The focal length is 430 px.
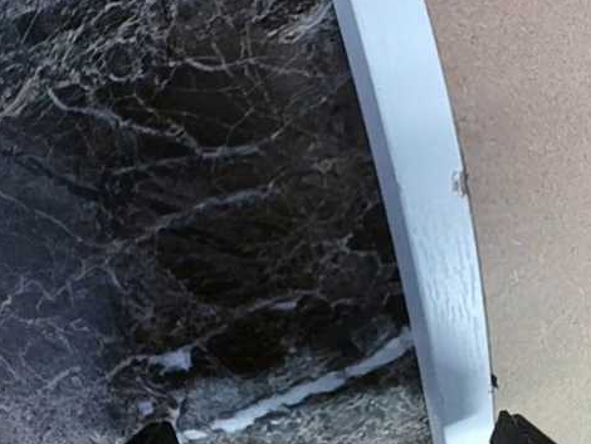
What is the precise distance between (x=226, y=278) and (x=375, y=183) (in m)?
0.041

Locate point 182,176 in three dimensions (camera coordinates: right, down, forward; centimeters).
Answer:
(-2.5, -1.0, 9.5)

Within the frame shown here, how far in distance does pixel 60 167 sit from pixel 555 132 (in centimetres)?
11.9

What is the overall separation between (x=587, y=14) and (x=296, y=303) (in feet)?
0.352

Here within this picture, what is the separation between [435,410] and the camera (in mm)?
105

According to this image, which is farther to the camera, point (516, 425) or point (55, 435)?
point (55, 435)

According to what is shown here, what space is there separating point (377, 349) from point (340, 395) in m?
0.017

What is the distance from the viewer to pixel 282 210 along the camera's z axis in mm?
99

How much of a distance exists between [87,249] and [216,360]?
1.68 inches

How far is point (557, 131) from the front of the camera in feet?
0.300

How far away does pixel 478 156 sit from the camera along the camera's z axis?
0.298 feet

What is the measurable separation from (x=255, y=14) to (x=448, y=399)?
0.336ft

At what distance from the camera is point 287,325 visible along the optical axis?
0.105 m

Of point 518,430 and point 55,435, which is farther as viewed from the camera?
point 55,435

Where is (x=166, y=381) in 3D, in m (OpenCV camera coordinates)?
(-0.035, 0.042, 0.106)

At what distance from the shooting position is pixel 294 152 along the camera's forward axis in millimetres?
96

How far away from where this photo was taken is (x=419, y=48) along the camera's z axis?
0.266 feet

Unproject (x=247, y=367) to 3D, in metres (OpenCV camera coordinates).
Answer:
(-0.013, 0.038, 0.107)

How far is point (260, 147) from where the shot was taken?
95 millimetres

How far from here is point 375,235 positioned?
102mm
